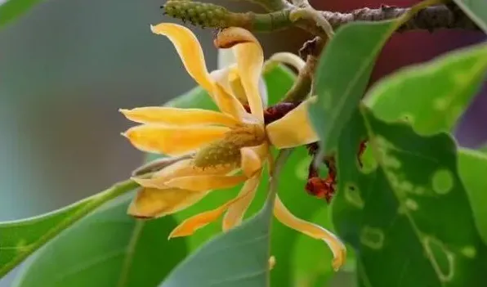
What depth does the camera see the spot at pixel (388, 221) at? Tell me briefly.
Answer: Somewhere near 14.1 inches.
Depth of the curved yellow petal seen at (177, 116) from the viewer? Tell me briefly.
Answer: Approximately 15.4 inches.
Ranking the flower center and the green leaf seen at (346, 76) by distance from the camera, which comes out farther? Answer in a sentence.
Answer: The more distant is the flower center.
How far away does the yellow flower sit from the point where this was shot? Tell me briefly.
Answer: 15.2 inches from the camera.
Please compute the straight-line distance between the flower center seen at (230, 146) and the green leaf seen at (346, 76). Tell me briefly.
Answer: Straight line: 2.8 inches.
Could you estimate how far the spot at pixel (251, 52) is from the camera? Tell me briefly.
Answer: About 15.3 inches.
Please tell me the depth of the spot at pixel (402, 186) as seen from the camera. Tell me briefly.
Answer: Somewhere near 14.2 inches.
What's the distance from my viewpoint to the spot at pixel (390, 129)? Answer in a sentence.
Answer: Its depth is about 14.4 inches.
